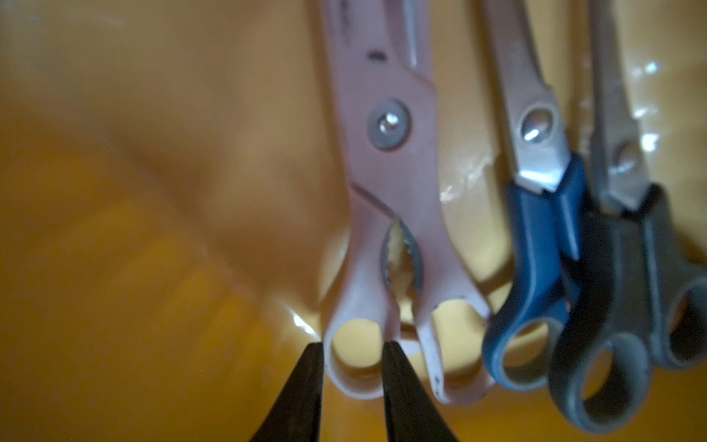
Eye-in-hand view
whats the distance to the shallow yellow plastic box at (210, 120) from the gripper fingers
Approximately 0.092 m.
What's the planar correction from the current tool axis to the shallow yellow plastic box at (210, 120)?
The in-plane displacement from the gripper axis to the shallow yellow plastic box at (210, 120) amounts to 0.043 m left and 0.079 m up.
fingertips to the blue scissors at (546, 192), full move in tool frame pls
About 0.057 m right, 0.062 m up and 0.005 m forward.
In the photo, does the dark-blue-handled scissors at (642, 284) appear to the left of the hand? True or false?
false
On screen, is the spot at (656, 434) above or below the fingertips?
In the image, the spot at (656, 434) is below the fingertips.
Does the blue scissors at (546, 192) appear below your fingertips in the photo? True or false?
False.
